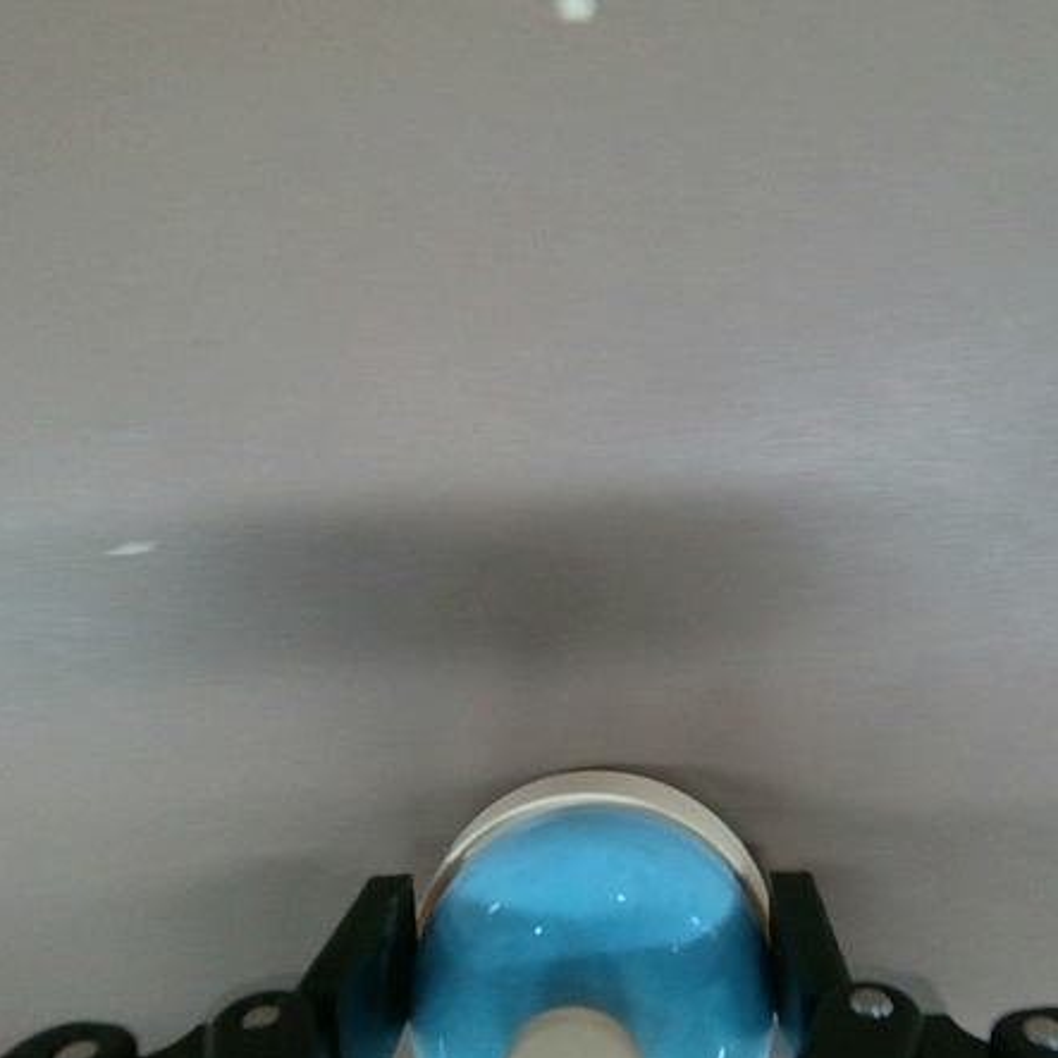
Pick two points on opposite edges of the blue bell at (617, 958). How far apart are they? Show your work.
Real size ≈ 5.3 cm
Edges: (416, 958), (770, 958)
Size in pixels = 770 − 416 = 354 px
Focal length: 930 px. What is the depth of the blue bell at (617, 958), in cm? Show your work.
Depth = focal length × real size / size in pixels = 930 × 5.3 / 354 = 13.9 cm
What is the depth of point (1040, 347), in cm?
15.7
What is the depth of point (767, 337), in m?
0.160
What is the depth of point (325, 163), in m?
0.163
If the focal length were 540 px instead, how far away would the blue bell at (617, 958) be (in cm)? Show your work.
Depth = focal length × real size / size in pixels = 540 × 5.3 / 354 = 8.1 cm
